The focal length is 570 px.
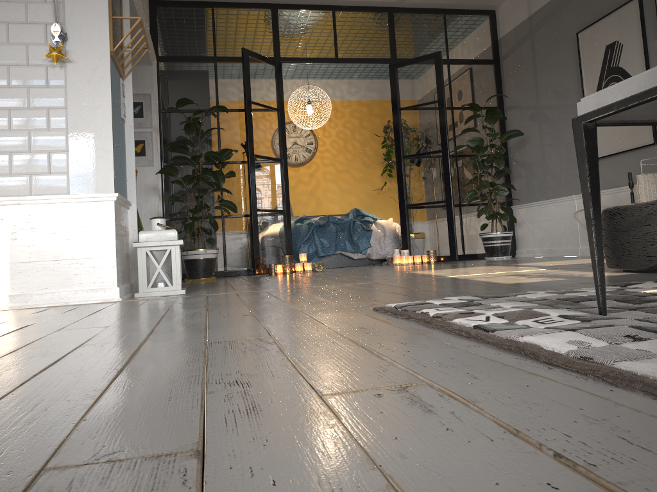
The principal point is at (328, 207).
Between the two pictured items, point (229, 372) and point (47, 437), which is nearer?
point (47, 437)

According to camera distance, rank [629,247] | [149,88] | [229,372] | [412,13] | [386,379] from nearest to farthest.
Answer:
[386,379] < [229,372] < [629,247] < [149,88] < [412,13]

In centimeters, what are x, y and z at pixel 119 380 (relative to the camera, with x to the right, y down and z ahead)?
(-37, 30, 100)

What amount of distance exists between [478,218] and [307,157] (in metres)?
3.26

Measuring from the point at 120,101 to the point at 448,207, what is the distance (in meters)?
3.70

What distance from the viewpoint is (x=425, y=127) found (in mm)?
6310

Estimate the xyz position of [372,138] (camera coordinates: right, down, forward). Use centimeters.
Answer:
(72, -112, 924)

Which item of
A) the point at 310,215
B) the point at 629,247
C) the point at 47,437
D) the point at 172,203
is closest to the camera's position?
the point at 47,437

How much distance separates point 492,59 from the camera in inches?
269

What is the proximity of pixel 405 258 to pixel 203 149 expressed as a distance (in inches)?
96.1

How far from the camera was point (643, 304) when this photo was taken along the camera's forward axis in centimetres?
140

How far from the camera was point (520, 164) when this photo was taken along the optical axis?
652 centimetres

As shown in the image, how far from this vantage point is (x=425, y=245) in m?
6.26

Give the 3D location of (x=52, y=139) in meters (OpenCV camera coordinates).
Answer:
(-1.50, -0.37, 3.09)

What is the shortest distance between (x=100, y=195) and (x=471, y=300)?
7.30 feet

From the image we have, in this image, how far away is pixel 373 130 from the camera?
30.4 feet

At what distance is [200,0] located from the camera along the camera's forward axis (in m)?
6.16

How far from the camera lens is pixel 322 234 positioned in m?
6.66

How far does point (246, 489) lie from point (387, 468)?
0.42 feet

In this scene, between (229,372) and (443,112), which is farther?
(443,112)

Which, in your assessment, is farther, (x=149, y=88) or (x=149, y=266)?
(x=149, y=88)

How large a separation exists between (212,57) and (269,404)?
19.1 feet

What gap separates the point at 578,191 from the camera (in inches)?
217
